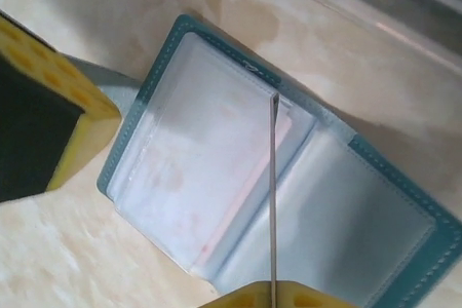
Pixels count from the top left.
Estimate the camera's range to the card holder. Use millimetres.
141 mm

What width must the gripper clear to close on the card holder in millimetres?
98 mm

